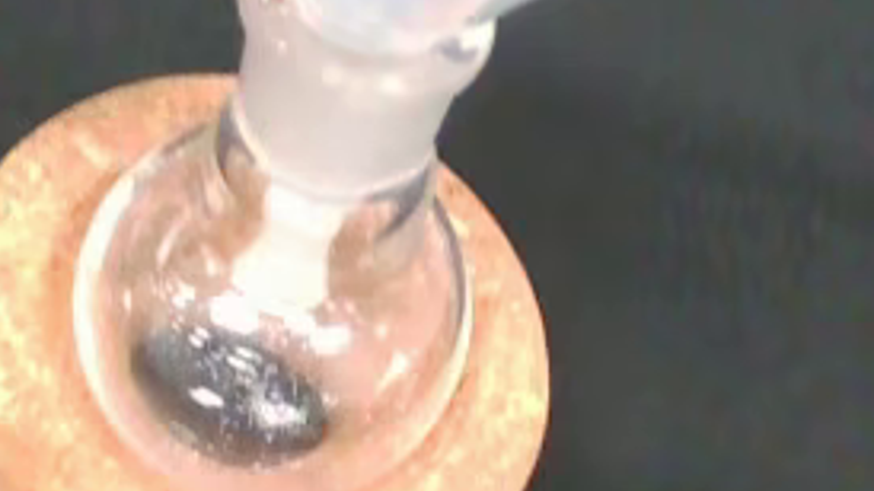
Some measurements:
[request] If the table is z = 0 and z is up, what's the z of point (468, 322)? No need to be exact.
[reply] 4 cm.
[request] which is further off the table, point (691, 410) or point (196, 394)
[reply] Point (196, 394).
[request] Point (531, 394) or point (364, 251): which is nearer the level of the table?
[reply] Point (531, 394).
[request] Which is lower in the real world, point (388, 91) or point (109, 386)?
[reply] Point (109, 386).
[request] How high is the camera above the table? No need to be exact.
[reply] 24 cm.
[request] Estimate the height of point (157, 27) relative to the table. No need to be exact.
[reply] 0 cm.
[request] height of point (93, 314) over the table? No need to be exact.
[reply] 3 cm.
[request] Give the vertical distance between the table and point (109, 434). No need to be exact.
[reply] 3 cm.
